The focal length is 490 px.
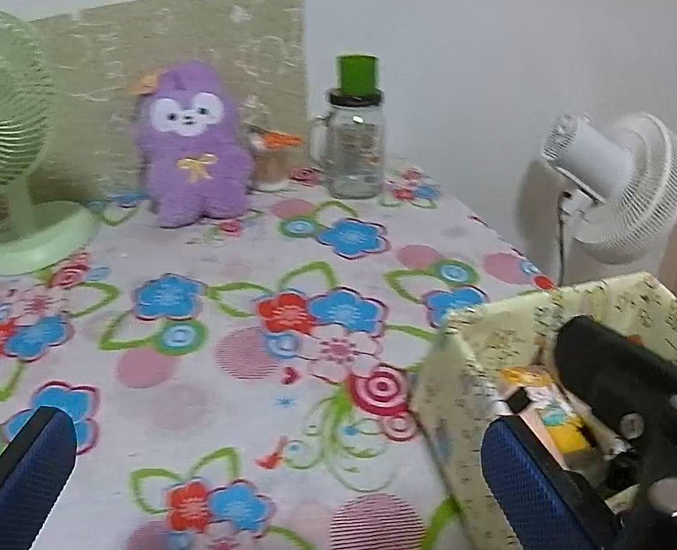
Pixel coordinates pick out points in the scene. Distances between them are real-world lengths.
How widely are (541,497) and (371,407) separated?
276 mm

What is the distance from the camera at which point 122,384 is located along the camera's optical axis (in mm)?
363

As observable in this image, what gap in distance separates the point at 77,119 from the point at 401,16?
0.508 m

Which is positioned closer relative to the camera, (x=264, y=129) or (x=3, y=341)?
(x=3, y=341)

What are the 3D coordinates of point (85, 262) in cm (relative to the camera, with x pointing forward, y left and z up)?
(51.6, 29.3, 1.5)

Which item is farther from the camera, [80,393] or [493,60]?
[493,60]

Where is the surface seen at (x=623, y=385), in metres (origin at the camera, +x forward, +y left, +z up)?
(0.086, -0.058, -0.022)

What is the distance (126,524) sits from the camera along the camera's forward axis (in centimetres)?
25.9

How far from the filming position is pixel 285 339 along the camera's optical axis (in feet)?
1.367

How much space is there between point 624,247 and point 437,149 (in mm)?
370

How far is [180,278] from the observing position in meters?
0.490

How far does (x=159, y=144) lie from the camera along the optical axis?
1.848 ft

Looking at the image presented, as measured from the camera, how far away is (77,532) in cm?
24.8

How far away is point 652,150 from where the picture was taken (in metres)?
0.697

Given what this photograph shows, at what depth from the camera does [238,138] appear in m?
0.605

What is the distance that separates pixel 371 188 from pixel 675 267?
1047 mm

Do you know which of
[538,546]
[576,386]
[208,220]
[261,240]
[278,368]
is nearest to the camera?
[538,546]

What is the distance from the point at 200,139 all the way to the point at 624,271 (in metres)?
1.164

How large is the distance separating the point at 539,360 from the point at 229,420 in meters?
0.228

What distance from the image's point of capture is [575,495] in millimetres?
79

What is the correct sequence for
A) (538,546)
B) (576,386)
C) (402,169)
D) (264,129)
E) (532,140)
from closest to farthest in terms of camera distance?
(538,546)
(576,386)
(264,129)
(402,169)
(532,140)

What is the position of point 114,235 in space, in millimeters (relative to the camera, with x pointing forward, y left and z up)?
(568, 280, 49)
